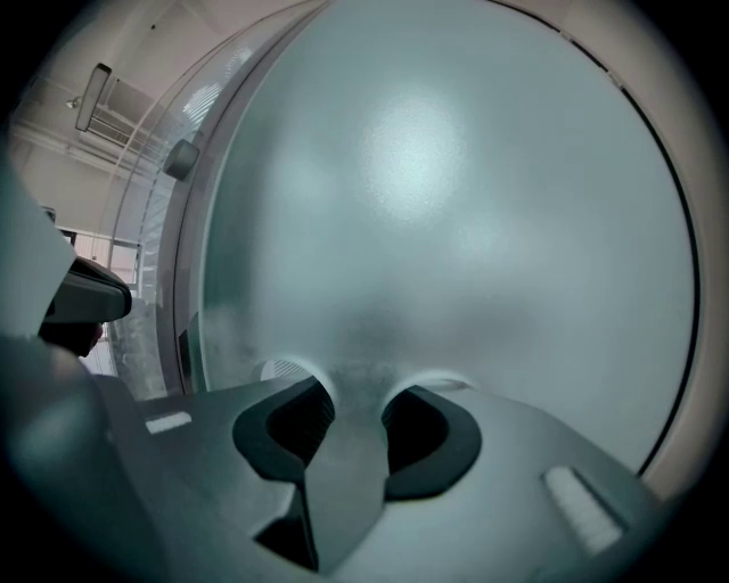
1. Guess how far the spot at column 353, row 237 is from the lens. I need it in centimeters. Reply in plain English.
9.5 centimetres, roughly.
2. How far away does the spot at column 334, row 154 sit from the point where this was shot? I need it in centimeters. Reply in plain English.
The depth is 10.3 centimetres.
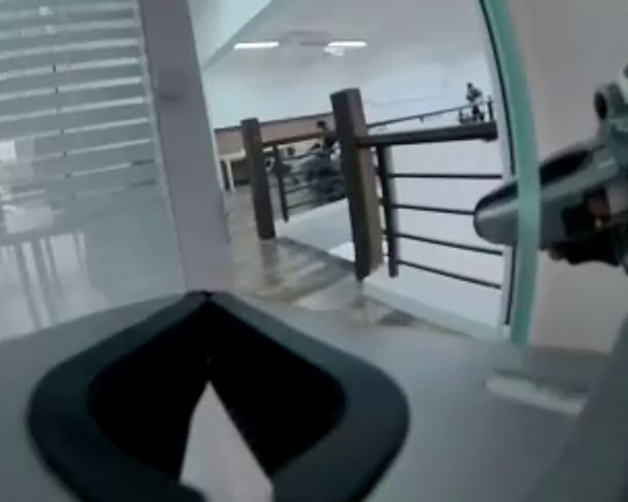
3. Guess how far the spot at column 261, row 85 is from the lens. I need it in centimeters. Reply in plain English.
373.8 centimetres, roughly.
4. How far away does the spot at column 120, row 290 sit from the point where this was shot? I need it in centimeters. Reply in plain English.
The depth is 26.8 centimetres.
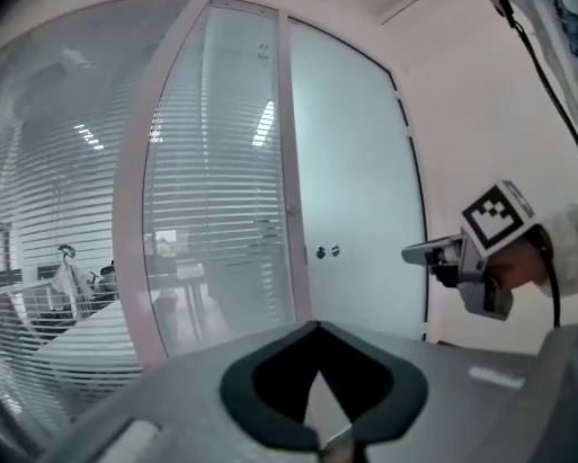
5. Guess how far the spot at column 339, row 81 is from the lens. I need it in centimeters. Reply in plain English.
65.7 centimetres, roughly.
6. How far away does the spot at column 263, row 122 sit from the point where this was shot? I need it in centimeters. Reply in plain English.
The depth is 47.3 centimetres.
